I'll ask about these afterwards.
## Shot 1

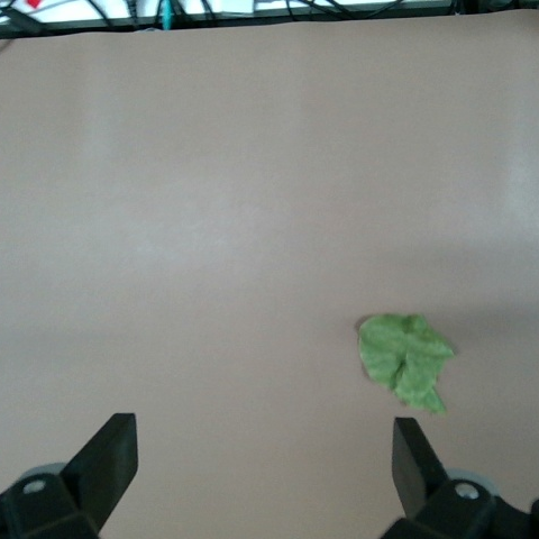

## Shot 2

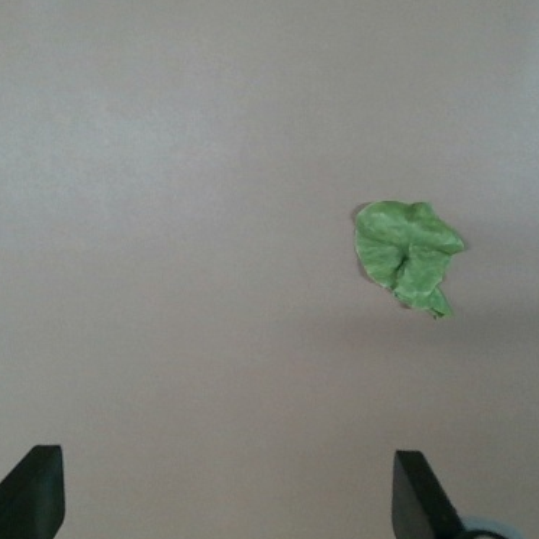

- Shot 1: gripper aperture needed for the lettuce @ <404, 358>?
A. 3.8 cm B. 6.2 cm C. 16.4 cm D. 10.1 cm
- D. 10.1 cm
